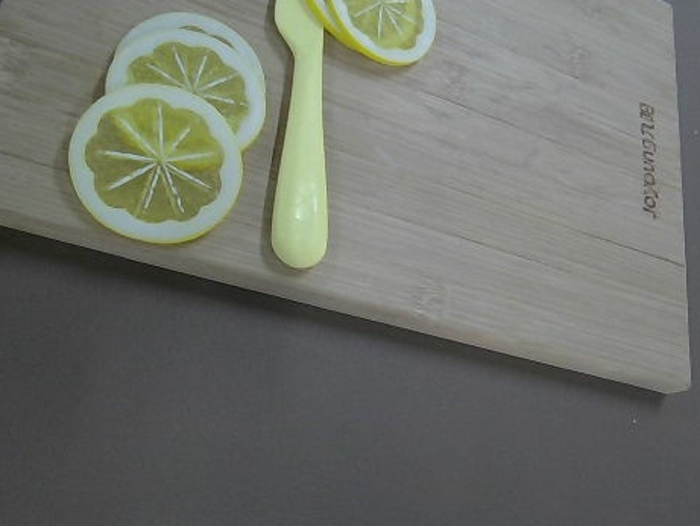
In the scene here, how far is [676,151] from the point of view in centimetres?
37.8

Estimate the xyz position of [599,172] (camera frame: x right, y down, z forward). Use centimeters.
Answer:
(12.7, -4.6, 35.1)

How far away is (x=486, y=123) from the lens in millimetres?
333

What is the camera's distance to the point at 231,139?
10.46 inches

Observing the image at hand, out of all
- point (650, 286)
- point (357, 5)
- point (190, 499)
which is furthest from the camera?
point (650, 286)

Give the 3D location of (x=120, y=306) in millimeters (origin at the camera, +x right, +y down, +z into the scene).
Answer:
(-83, 16, 265)

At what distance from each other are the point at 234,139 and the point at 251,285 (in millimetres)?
56

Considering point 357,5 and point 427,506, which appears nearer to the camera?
point 427,506

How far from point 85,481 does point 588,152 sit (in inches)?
10.58

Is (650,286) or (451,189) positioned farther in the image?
(650,286)

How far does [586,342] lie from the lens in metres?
0.32

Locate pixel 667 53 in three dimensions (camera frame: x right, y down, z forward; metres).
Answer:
(0.186, -0.123, 0.401)

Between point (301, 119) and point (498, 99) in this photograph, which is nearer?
point (301, 119)

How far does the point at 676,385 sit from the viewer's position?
1.089ft

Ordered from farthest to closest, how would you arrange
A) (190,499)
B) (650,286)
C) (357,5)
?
(650,286)
(357,5)
(190,499)

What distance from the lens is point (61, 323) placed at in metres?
0.26

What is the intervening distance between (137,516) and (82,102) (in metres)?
0.15

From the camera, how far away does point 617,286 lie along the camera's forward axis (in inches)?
13.12

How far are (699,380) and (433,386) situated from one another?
15.5cm

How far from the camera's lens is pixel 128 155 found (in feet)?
0.83

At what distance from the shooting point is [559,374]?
0.33 m

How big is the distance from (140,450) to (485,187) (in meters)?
0.18

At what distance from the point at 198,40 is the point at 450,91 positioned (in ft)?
0.39
